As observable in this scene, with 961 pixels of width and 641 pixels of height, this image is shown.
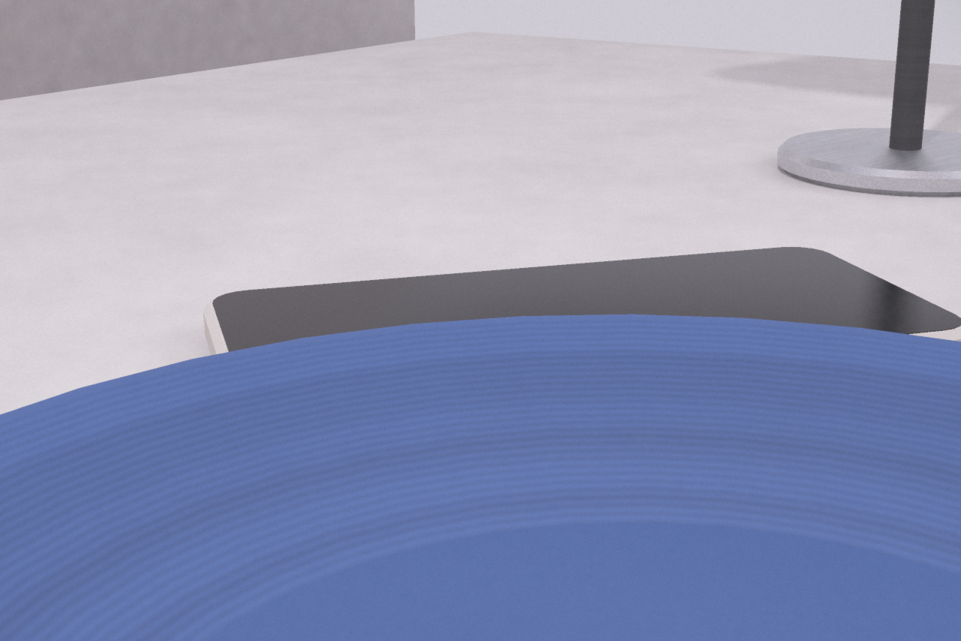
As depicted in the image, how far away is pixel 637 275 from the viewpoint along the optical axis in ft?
1.024

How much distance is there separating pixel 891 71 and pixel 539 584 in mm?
581

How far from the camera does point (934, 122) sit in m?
0.556

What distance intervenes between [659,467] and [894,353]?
46 mm

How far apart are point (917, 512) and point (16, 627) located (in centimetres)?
12.2

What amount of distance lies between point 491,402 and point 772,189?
0.241 metres

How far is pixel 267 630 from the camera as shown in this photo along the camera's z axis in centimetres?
17.3

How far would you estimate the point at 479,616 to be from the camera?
176mm

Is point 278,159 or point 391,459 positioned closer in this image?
point 391,459

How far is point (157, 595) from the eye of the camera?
0.574 feet

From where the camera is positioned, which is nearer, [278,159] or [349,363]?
[349,363]

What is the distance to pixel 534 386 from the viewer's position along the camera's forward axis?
0.225 metres

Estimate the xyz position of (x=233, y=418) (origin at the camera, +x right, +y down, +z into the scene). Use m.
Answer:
(-0.037, 0.015, 0.209)

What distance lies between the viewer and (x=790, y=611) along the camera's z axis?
0.580ft

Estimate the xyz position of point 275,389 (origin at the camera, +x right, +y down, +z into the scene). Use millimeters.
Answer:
(-32, 11, 216)

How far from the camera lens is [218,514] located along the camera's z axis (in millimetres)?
191

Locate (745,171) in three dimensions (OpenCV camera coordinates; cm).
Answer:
(8.9, -5.0, 46.5)

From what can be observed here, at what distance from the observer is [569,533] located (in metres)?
0.198

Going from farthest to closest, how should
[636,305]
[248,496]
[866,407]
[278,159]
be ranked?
[278,159], [636,305], [866,407], [248,496]

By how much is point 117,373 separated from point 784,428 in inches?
5.28

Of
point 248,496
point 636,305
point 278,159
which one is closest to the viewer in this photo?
point 248,496

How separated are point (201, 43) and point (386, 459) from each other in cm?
430.8
